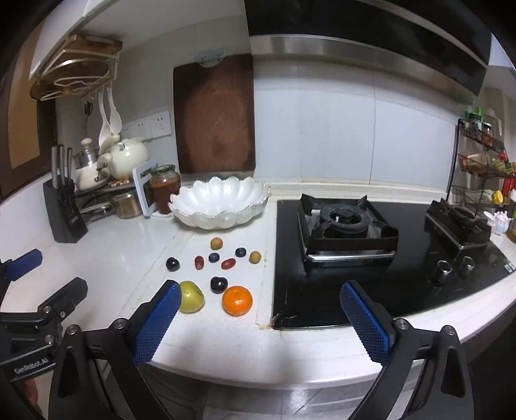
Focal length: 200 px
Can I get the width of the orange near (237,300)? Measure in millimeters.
Close to 45 mm.
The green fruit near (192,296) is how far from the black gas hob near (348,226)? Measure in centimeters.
About 32.3 cm.
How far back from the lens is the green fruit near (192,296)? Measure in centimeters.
26.1 cm.
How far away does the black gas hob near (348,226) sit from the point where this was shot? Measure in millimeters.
It's roughly 386 mm from the lens.
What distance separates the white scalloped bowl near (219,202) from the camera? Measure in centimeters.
About 62.5 cm from the camera.
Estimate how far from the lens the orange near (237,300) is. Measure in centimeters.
It's roughly 26.4 cm from the lens.
